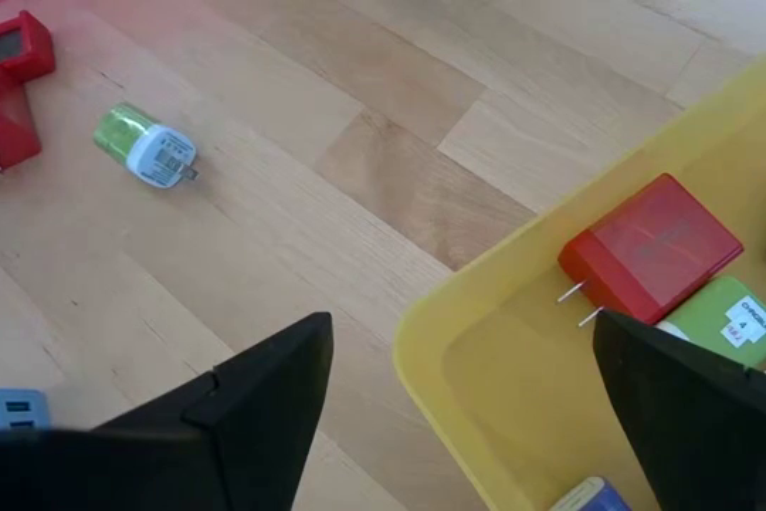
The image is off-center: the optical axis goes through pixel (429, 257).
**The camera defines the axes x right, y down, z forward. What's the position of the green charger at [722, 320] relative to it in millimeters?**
(109, 23, 170)

